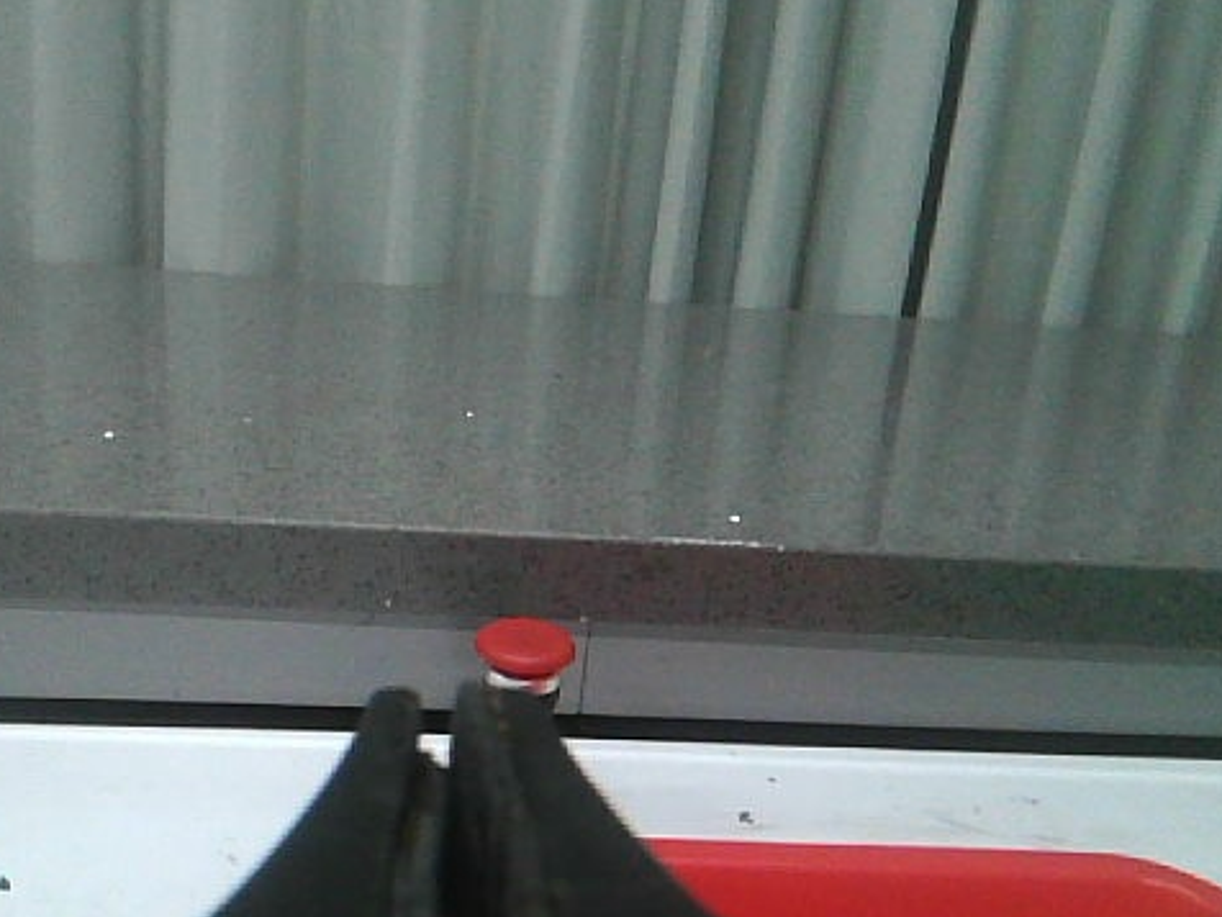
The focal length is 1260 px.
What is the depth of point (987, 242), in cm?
115.3
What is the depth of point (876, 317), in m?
1.121
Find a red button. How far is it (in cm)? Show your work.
Location: (517, 646)
Opposite edges: (476, 648), (573, 648)
Size in the image = 573 - 476 = 97 px
Actual size ≈ 3.7 cm
Depth = focal length × actual size / size in the image = 1260 × 3.7 / 97 = 48.1 cm
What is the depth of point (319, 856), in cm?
8.8
